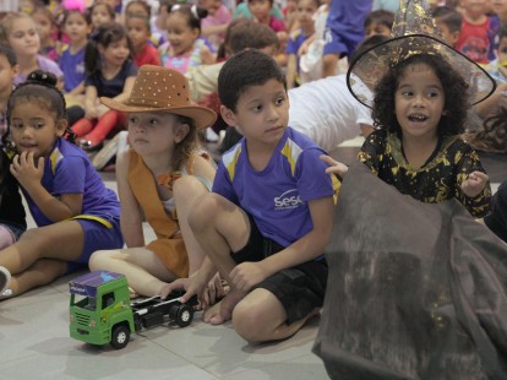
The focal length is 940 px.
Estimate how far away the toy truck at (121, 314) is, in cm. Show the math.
Edges: (69, 301), (190, 324)
Real span ≈ 36.8 cm
Span in the image = sqrt((190 - 69)^2 + (324 - 301)^2) = 123 px
Distance = focal length * real span / span in the image = 940 * 36.8 / 123 = 281.2 cm
